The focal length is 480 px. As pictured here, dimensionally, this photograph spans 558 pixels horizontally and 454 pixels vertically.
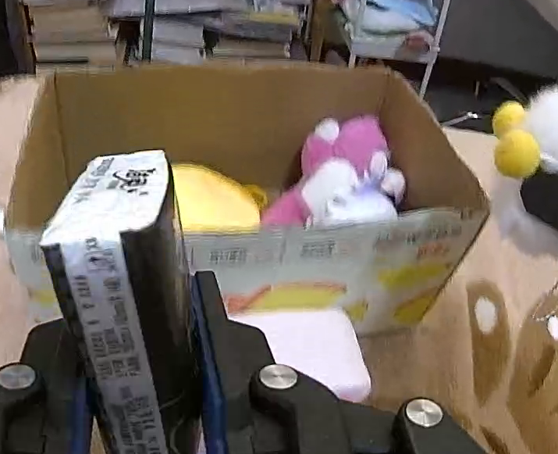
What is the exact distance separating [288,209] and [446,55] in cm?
130.8

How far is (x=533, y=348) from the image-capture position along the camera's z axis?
1.067ft

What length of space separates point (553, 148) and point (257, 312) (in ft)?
0.538

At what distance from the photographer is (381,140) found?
1.096 feet

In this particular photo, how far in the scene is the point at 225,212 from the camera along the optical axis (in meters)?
0.304

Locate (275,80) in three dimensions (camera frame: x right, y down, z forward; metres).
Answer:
(0.000, -0.097, 0.315)

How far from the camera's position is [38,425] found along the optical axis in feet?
0.218

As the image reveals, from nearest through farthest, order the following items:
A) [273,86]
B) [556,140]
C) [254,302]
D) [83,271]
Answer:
[83,271] → [556,140] → [254,302] → [273,86]

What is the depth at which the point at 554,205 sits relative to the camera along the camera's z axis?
151 millimetres

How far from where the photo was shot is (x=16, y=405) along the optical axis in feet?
0.216

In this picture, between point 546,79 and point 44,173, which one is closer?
point 44,173

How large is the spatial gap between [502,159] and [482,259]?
0.833 ft

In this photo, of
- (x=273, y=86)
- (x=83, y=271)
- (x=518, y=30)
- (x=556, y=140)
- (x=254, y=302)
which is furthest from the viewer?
(x=518, y=30)

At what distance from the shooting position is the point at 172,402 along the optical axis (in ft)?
0.279

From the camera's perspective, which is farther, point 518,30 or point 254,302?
point 518,30

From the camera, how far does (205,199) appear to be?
30.3 cm

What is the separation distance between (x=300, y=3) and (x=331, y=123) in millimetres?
819

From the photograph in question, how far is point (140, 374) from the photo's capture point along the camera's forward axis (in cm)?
7.9

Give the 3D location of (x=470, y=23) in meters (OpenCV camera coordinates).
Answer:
(0.628, -0.582, 1.320)

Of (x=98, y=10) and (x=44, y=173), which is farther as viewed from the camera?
(x=98, y=10)

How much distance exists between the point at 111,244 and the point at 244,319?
0.185 metres

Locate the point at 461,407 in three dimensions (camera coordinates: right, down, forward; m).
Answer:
(0.126, 0.119, 0.288)

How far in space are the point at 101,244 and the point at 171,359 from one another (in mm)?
27
